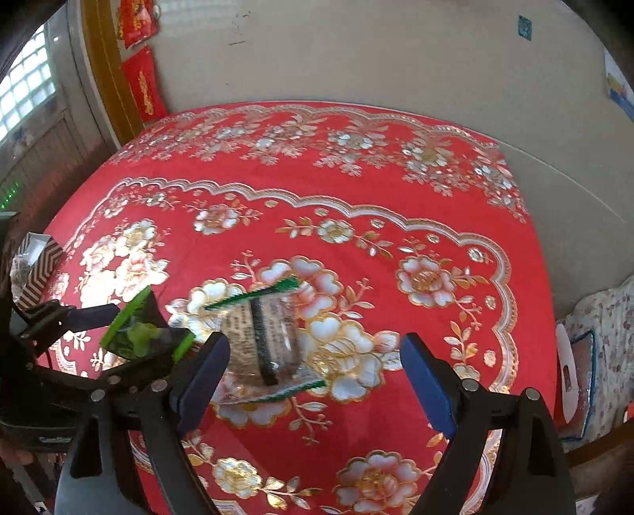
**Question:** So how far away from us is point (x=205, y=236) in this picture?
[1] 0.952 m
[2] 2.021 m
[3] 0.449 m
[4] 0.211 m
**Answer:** 4

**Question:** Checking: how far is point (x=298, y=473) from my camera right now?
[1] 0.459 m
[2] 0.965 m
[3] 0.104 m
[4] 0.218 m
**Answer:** 3

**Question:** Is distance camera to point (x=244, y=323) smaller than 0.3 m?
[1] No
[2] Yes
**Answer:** 2

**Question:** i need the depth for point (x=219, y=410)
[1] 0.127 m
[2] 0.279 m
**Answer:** 1

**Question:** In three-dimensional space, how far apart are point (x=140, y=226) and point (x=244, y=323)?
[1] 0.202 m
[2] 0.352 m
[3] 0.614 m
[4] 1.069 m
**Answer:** 1

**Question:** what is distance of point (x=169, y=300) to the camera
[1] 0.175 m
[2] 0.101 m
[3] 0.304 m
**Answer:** 1

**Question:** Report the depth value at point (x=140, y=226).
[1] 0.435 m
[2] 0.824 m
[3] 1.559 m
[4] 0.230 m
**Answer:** 4

